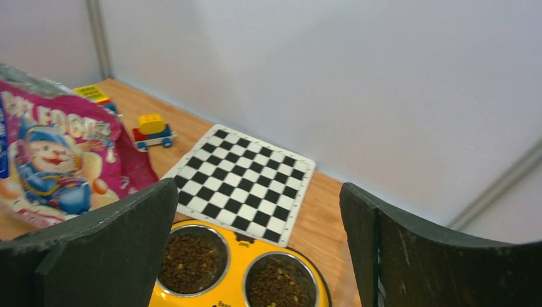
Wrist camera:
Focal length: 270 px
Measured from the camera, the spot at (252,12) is 65.9 centimetres away.
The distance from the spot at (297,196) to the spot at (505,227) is 44.6 centimetres.
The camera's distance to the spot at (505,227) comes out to 56.6 centimetres.
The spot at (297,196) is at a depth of 71.1 centimetres.
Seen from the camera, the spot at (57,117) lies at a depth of 36.8 centimetres.
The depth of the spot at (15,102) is 37.4 centimetres.
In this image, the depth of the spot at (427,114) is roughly 62.0 centimetres.
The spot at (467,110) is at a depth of 58.3 centimetres.
